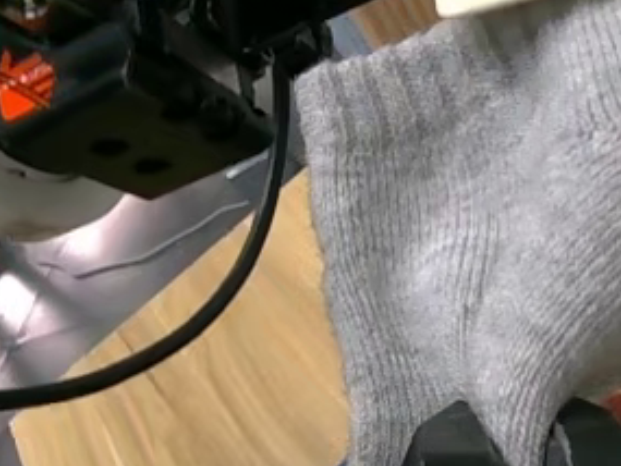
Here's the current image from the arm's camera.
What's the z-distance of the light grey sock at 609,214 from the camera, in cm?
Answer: Roughly 8.6 cm
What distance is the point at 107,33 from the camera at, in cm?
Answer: Roughly 13.0 cm
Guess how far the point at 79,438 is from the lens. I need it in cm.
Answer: Roughly 47.8 cm
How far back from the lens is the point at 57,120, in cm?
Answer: Roughly 13.8 cm
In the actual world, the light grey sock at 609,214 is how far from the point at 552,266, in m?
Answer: Roughly 0.008 m
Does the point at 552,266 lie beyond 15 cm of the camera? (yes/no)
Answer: No
